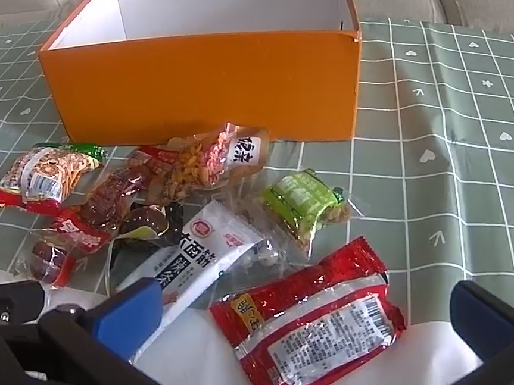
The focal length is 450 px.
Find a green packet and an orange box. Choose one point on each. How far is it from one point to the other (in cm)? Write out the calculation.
Green packet: pixel (299, 199), depth ≈ 31.7 cm
Orange box: pixel (167, 51), depth ≈ 34.8 cm
Gap in the image plane ≈ 16.4 cm
Depth gap = 34.8 − 31.7 = 3.1 cm
Straight-line distance = √(gap in the image plane² + depth gap²) = √(16.4² + 3.1²) = 16.7 cm
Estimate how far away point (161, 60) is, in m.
0.355
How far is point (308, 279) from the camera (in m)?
0.297
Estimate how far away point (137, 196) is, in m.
0.365
